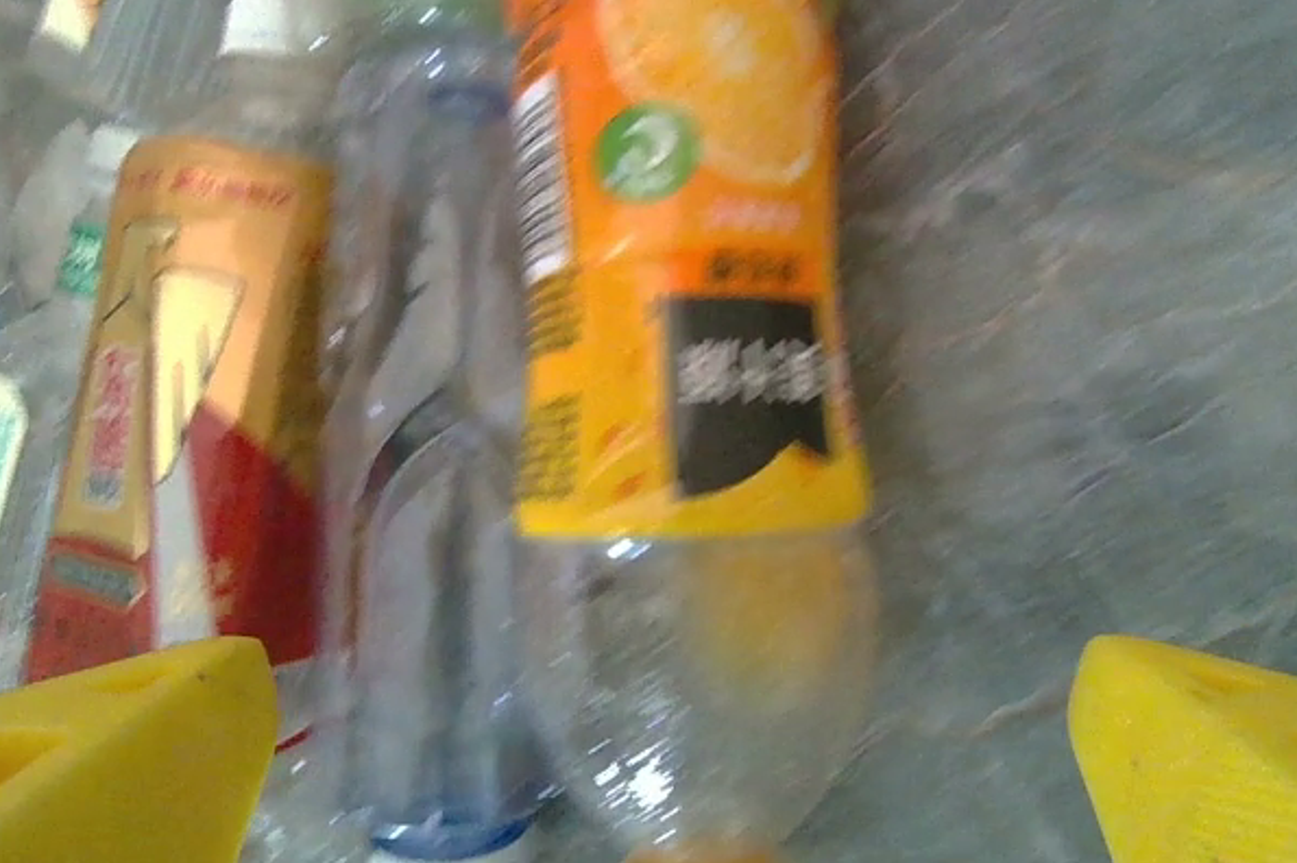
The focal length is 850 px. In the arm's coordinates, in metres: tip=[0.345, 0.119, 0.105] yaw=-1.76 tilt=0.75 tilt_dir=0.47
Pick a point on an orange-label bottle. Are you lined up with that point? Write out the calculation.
Orange-label bottle: at (683, 210)
Going straight down, the gripper lands at: (805, 614)
Gap right in the image ≈ -0.013 m
Gap up in the image ≈ 0.062 m
Image right, in the arm's axes = (cos(yaw), sin(yaw)) = (cos(-1.76), sin(-1.76)) = (-0.188, -0.982)
Image up, in the arm's axes = (-sin(yaw), cos(yaw)) = (0.982, -0.188)
Move = gap right × image right + gap up × image up = -0.013 × (-0.188, -0.982) + 0.062 × (0.982, -0.188) = (0.063, 0.001) m
Goal = tip + move = (0.345, 0.119) + (0.063, 0.001) = (0.408, 0.120) m
Length of the move = √(0.063² + 0.001²) = 0.063 m
Lined up (within 0.02 m)? 0.063 ≥ 0.02, so no
